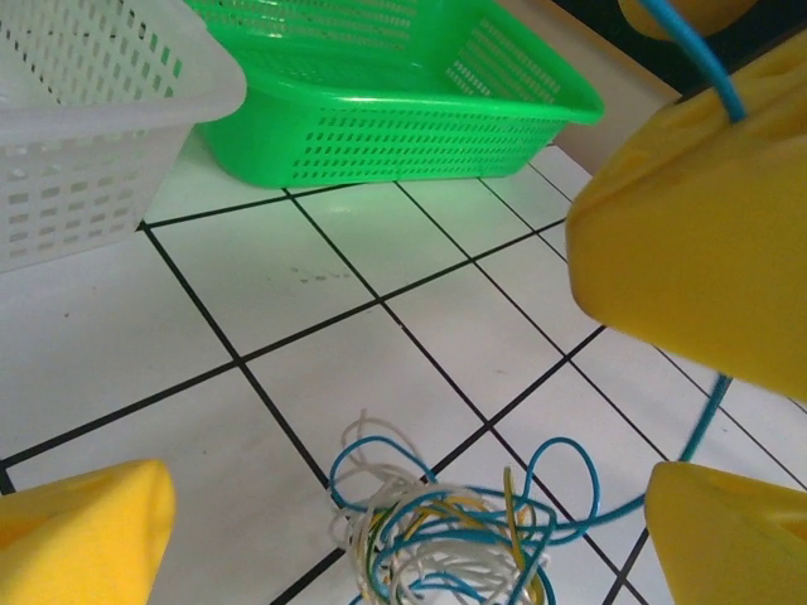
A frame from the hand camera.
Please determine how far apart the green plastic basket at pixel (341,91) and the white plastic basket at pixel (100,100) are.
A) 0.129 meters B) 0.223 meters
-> A
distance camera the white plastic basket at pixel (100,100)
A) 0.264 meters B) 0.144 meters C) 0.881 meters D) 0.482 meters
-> A
